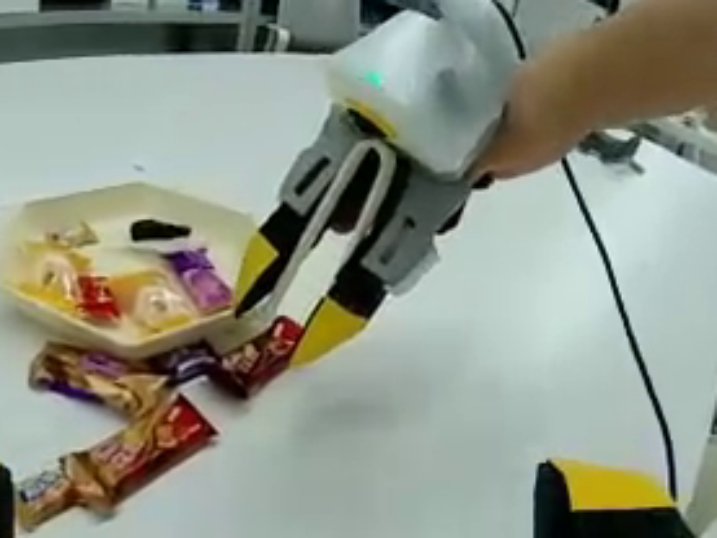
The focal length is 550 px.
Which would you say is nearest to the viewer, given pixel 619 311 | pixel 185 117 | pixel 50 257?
pixel 50 257

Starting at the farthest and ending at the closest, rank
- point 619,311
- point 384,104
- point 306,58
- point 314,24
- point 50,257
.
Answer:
1. point 314,24
2. point 306,58
3. point 619,311
4. point 50,257
5. point 384,104

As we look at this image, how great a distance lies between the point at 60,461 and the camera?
0.23m

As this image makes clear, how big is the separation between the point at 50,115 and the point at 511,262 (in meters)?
0.63

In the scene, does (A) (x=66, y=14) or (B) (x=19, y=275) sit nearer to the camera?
(B) (x=19, y=275)

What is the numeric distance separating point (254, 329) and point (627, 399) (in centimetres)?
31.5

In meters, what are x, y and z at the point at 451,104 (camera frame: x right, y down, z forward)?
(0.042, -0.070, 0.227)

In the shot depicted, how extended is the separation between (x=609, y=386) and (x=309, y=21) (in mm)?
2704

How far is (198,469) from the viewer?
0.885 ft

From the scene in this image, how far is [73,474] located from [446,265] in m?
0.40

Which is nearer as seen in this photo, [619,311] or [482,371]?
[482,371]

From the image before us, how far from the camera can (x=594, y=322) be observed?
1.690 ft

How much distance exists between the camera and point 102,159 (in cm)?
56.9

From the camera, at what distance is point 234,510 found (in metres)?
0.26

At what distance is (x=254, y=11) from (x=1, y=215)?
2.40 m

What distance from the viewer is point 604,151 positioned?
1.19 meters

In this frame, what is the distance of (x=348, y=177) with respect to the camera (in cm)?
27.8

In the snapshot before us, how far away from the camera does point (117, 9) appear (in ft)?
6.78

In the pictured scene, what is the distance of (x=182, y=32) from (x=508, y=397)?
295.0 cm

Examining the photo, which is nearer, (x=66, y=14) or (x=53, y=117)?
(x=53, y=117)

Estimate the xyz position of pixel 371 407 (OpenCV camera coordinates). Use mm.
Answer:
(10, 89, 348)

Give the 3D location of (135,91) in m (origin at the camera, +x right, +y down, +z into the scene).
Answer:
(-0.366, -0.296, 0.824)

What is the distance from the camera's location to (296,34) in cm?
266.2
